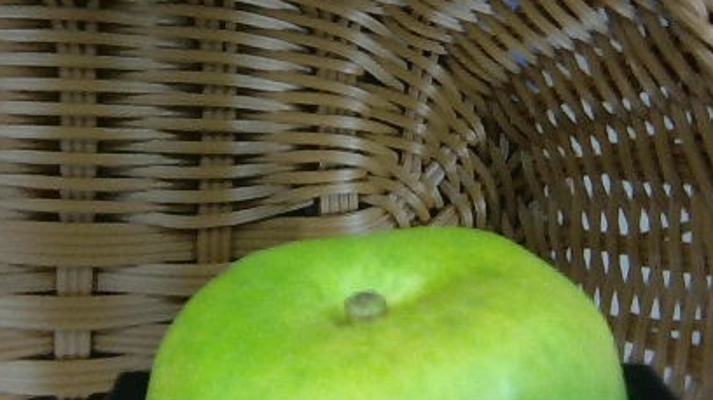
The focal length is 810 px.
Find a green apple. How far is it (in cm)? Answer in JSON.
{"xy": [404, 372], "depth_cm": 11.9}
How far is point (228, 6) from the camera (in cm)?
20.7
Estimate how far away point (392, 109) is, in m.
0.22
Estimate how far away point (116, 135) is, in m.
0.20
